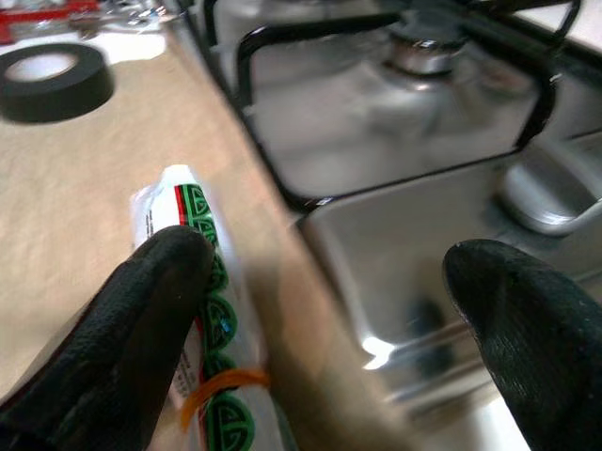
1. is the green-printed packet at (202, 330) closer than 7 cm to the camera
no
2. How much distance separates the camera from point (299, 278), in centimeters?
11.3 cm
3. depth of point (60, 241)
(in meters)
0.132 m
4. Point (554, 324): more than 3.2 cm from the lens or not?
yes
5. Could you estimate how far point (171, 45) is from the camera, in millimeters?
254 mm
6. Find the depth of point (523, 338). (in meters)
0.070 m
